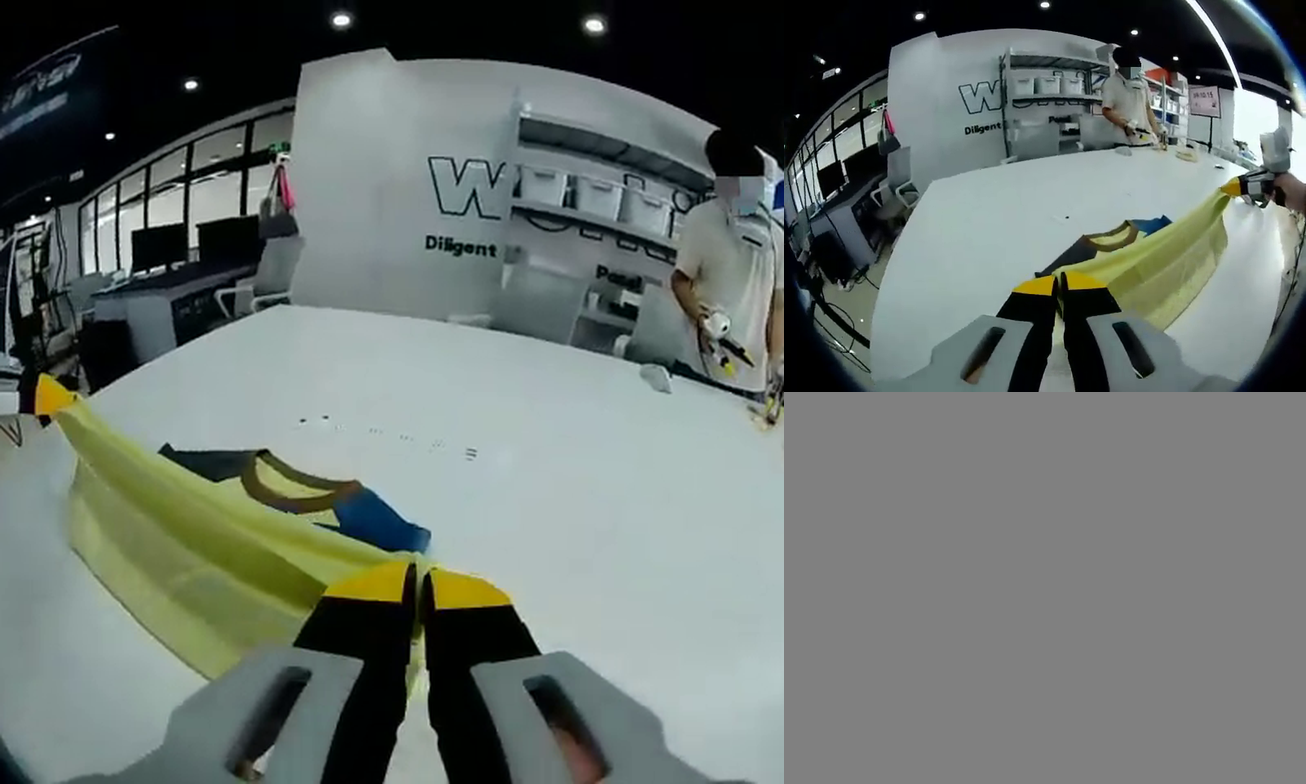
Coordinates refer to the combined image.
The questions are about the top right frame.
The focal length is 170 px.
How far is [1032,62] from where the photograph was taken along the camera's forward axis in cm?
182.8

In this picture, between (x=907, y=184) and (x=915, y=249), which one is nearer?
(x=915, y=249)

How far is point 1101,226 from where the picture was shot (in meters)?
0.38

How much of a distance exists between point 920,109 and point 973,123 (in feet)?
2.78

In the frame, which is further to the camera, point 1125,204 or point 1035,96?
point 1035,96

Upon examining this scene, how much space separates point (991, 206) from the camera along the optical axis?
19.44 inches

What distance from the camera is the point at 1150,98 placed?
3.759ft

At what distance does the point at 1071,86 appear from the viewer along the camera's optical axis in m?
1.86

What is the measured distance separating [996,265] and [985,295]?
0.07 m

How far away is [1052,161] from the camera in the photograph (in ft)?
2.94

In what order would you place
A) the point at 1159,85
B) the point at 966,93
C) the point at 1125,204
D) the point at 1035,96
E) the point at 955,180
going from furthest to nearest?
the point at 1159,85, the point at 966,93, the point at 1035,96, the point at 955,180, the point at 1125,204

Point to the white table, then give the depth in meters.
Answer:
(988, 221), 0.419 meters

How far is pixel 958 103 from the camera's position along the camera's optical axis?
74.29 inches

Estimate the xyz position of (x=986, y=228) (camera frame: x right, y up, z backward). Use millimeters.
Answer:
(-151, -79, -395)

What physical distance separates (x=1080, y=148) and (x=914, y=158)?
219.9 centimetres

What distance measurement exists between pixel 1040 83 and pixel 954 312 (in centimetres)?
217.8

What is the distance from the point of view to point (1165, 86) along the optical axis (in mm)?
2374

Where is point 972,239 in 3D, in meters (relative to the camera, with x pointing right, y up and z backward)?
(-0.173, -0.099, -0.356)
